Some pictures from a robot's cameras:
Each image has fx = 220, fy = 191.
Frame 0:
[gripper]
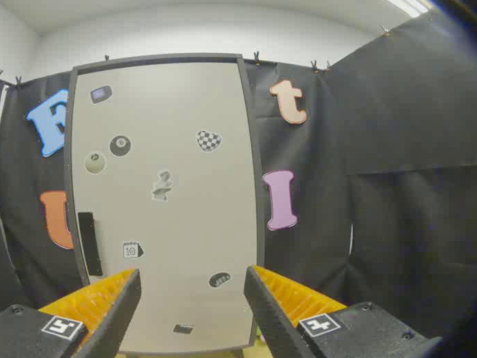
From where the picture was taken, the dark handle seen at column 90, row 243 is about 35.1 cm away.
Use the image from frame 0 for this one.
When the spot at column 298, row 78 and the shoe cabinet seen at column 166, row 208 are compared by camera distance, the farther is the spot at column 298, row 78.
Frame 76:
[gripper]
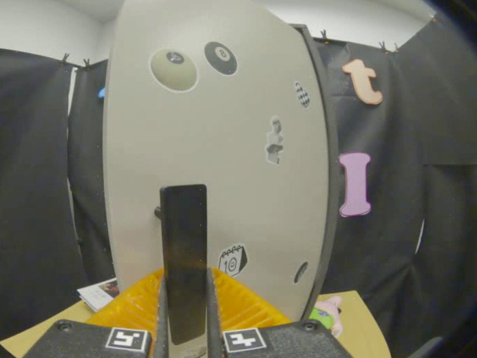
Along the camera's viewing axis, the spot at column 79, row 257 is 97.3 cm out.
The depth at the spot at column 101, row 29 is 124.7 cm.
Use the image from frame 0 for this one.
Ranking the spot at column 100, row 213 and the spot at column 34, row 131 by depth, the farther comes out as the spot at column 34, row 131.
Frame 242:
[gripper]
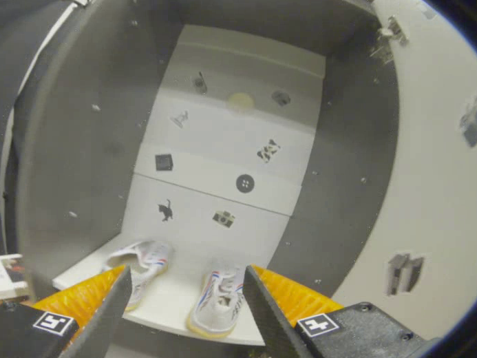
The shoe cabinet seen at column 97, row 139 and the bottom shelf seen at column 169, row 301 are 29.1 cm apart.
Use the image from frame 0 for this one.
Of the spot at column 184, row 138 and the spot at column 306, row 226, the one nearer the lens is the spot at column 184, row 138.
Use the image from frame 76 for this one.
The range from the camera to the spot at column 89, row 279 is 98.8 cm.
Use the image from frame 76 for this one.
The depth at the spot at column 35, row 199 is 75.7 cm.
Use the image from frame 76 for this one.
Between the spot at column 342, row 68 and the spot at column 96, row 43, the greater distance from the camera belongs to the spot at column 96, row 43.
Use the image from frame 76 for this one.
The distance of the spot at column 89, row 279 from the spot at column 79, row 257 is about 18.3 cm.
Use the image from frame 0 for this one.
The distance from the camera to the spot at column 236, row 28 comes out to 133.4 cm.
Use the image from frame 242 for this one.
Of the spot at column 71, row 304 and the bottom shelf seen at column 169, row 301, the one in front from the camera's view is the spot at column 71, row 304.
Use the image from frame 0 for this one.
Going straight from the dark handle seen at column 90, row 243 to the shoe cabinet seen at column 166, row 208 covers 18.3 cm.
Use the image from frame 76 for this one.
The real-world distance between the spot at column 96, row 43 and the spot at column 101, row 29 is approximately 22.1 cm.
